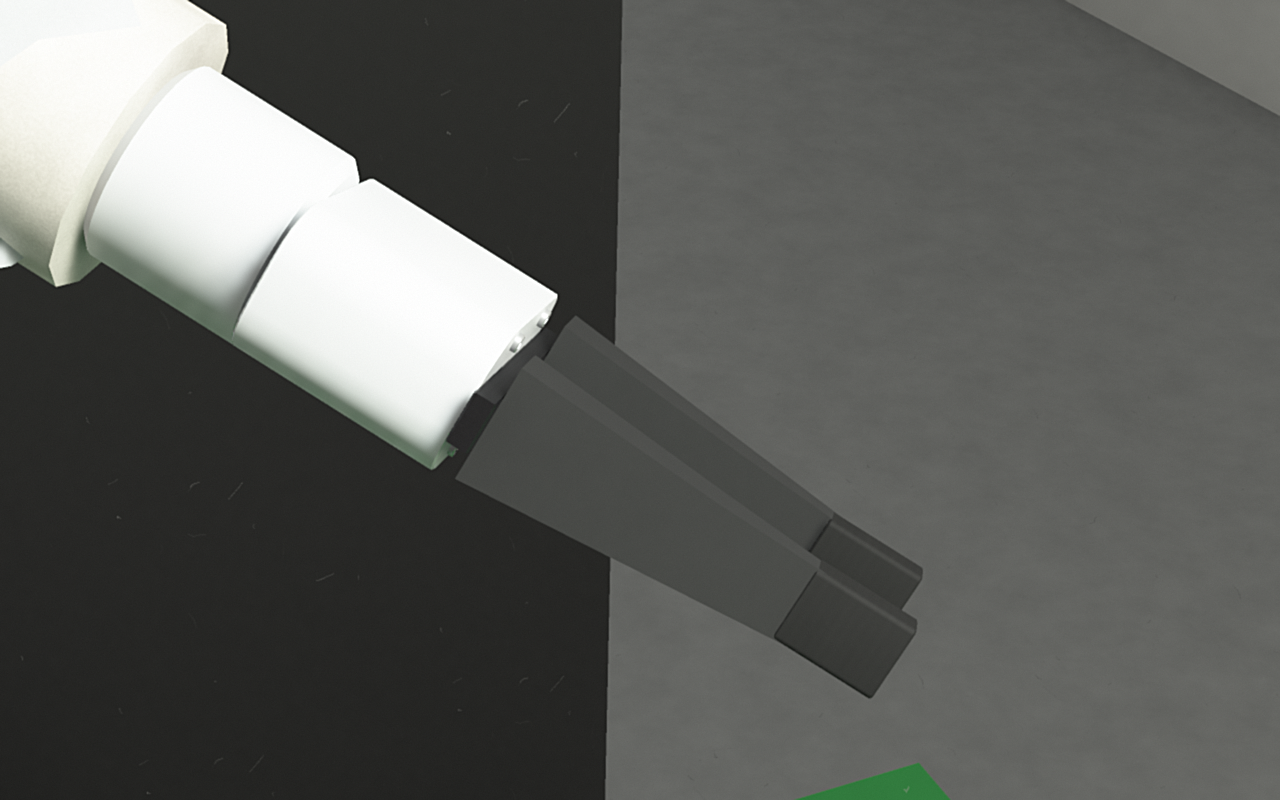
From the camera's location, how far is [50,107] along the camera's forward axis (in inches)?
21.43

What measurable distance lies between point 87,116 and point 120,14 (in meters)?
0.026

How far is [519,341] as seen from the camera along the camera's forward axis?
21.93 inches

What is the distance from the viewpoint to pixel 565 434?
0.544 meters

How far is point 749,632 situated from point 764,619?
1748 mm

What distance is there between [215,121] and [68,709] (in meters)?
0.728

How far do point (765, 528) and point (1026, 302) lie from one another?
236.1cm

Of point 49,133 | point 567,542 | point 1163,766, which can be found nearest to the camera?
point 49,133

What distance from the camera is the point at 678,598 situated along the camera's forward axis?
2.335 meters

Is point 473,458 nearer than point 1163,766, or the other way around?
point 473,458

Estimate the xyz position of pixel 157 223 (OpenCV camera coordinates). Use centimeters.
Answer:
(-11.3, -4.1, 55.6)

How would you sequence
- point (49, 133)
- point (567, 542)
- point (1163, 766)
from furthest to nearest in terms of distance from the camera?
point (1163, 766)
point (567, 542)
point (49, 133)

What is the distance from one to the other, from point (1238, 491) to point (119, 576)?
1600mm

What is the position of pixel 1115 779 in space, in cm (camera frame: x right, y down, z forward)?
(42.3, 33.8, 211.8)

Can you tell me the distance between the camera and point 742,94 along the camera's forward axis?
3.370 m

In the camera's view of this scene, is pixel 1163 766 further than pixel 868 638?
Yes

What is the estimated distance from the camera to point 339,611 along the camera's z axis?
4.162 ft

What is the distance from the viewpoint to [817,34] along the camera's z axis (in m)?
3.564

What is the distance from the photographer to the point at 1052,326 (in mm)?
2819

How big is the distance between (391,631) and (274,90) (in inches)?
12.97

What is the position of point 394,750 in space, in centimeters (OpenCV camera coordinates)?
(-13.7, 19.6, 133.3)

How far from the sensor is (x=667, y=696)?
2203 mm

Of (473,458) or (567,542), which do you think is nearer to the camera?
(473,458)
